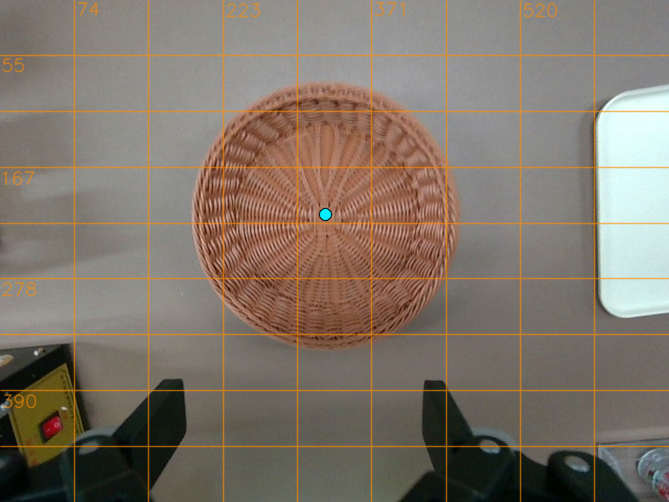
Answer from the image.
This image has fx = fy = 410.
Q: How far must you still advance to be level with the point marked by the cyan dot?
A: 33.4 cm
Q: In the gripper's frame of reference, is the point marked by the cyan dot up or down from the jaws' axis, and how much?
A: 4.7 cm up
